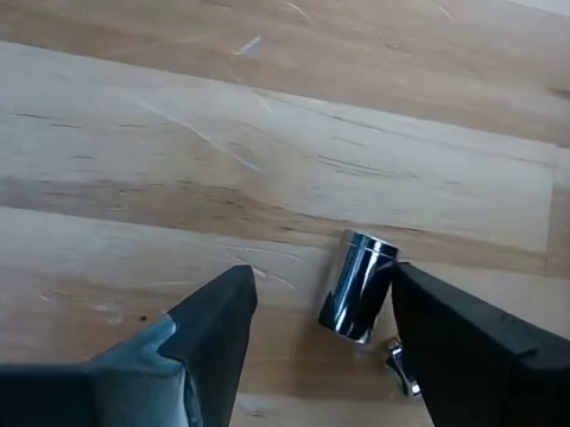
> farther from camera: pixel (25, 259) or pixel (565, 172)?
Pixel (565, 172).
> What's the range from the camera to pixel (6, 358) (cm)?
9.7 cm.
> How distant is pixel (565, 172) from pixel (558, 190) (cm)?
0.7 cm.
> So how far is pixel (183, 144) from pixel (25, 259) (cm)?
5.0 cm.
